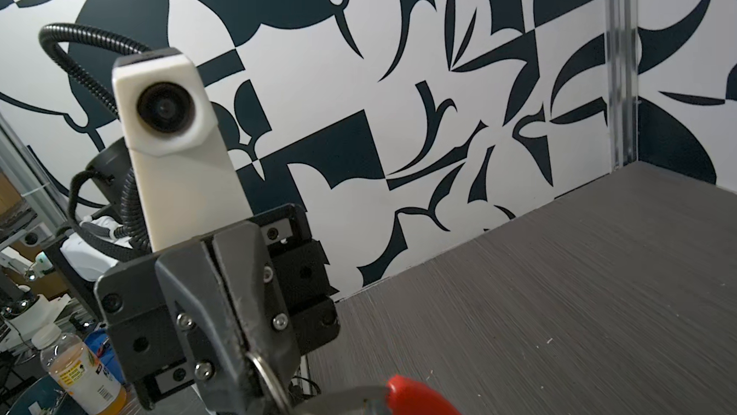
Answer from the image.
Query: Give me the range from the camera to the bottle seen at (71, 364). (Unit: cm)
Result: 64.3 cm
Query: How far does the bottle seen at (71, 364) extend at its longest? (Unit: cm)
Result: 20.2 cm
